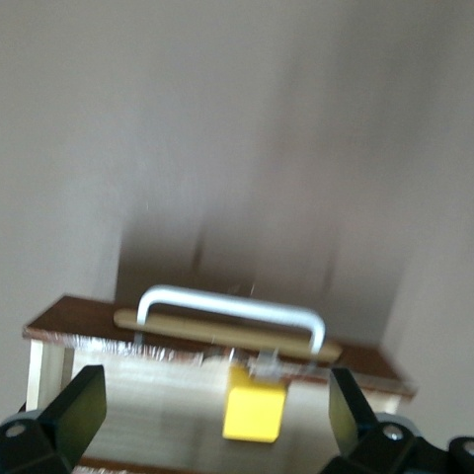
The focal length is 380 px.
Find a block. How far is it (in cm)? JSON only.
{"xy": [254, 413], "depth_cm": 33.4}
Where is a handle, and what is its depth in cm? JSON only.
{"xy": [229, 309], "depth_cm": 32.4}
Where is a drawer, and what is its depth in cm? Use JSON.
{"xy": [146, 396], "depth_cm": 38.1}
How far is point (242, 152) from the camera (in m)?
0.45
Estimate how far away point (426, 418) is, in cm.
55.2
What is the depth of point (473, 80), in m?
0.43
